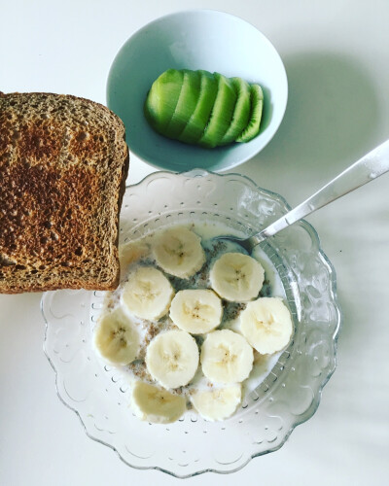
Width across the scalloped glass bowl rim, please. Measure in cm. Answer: 18.0
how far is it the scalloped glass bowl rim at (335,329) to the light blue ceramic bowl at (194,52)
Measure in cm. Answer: 19.6
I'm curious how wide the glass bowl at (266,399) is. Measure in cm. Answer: 18.5
